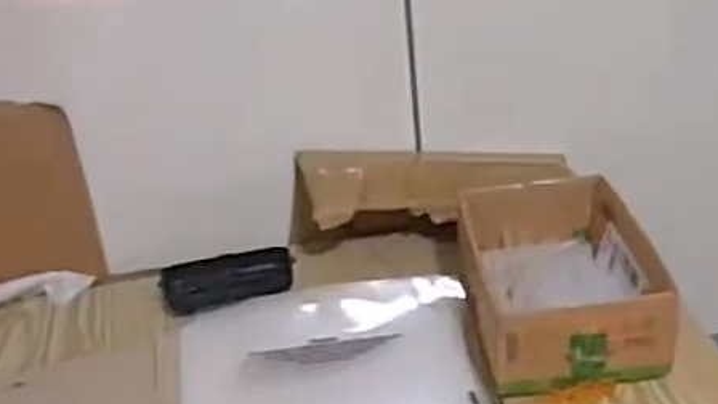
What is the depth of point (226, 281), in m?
0.794
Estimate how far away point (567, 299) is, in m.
0.699
